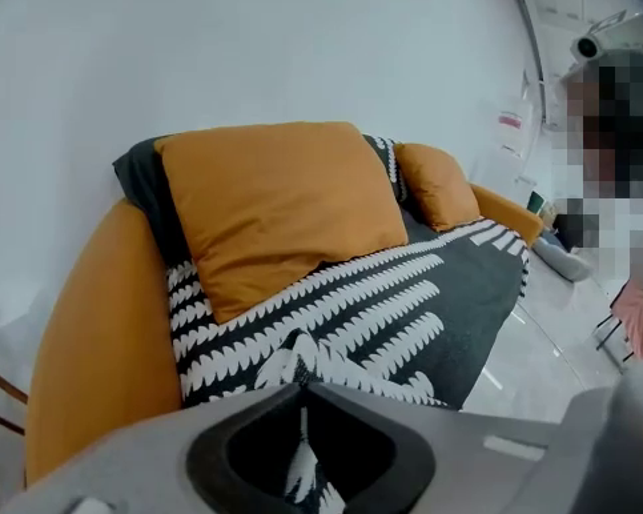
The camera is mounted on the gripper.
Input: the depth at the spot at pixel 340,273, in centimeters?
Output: about 37.7cm
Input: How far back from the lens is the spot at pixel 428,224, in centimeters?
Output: about 70.4cm
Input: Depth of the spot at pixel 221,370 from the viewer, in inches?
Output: about 7.8in
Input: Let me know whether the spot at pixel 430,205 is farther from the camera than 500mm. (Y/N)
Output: Y
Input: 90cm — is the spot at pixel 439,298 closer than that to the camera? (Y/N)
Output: Y
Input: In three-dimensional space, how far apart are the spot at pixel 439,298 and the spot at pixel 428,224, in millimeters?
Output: about 418mm
